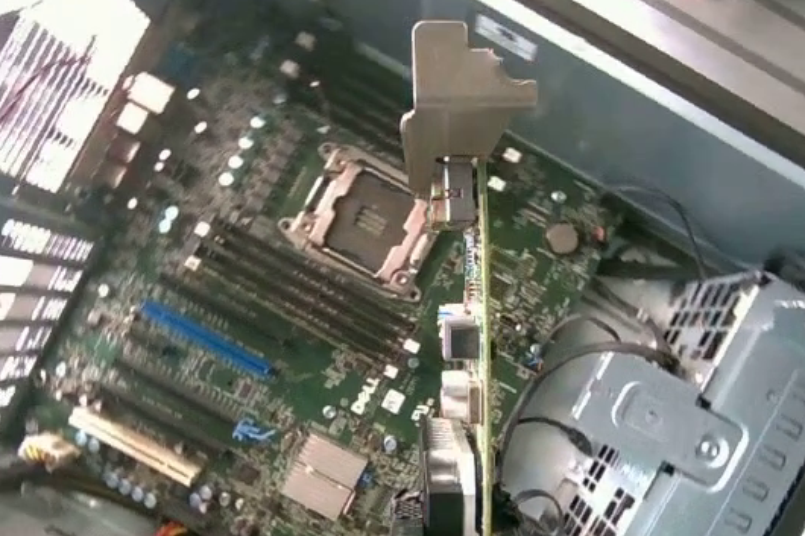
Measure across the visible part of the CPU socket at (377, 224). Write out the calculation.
True size ≈ 8.5 cm
Edge pixels: (311, 189), (429, 251)
Size in the image = √((429 - 311)² + (251 - 189)²) = 133 px
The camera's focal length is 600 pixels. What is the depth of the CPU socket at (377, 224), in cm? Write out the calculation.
Depth = focal length × true size / size in the image = 600 × 8.5 / 133 = 38.3 cm
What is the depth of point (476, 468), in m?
0.134
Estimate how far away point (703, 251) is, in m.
0.392
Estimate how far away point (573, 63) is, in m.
0.254
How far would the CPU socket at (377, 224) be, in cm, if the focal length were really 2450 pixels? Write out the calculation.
Depth = focal length × true size / size in the image = 2450 × 8.5 / 133 = 156.6 cm
